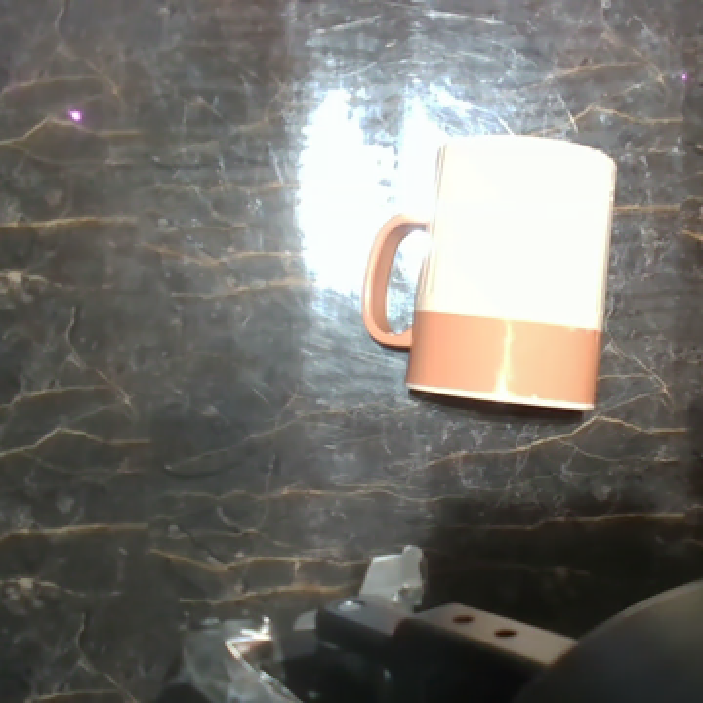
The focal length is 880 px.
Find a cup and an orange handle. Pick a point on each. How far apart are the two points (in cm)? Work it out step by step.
Cup: pixel (502, 338), depth ≈ 34.7 cm
Orange handle: pixel (403, 225), depth ≈ 41.7 cm
Difference across the image ≈ 6.9 cm
Depth difference = 41.7 − 34.7 = 7.0 cm
Total distance = √(difference across the image² + depth difference²) = √(6.9² + 7.0²) = 9.8 cm
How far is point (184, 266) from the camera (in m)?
0.42
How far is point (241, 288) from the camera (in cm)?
42.3
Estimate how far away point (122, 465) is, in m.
0.43
